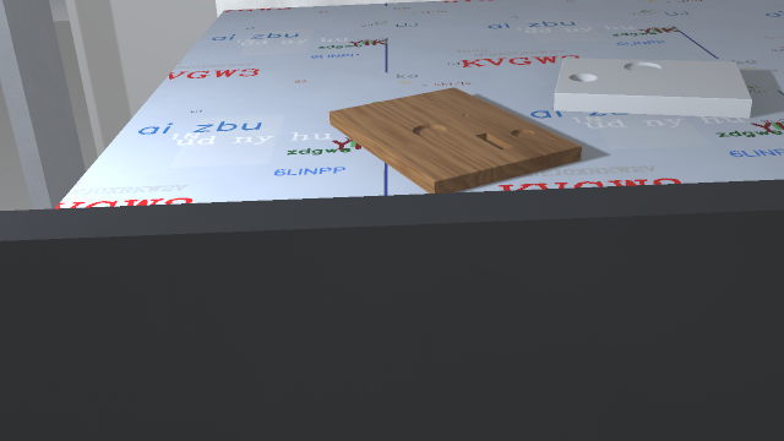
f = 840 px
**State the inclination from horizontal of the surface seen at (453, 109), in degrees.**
0

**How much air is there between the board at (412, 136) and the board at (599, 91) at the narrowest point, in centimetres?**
6

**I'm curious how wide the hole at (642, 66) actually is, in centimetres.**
4

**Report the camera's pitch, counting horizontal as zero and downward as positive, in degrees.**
26

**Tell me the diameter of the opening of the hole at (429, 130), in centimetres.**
3

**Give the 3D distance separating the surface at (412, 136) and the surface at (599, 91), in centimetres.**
21

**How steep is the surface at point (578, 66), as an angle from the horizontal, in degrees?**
0

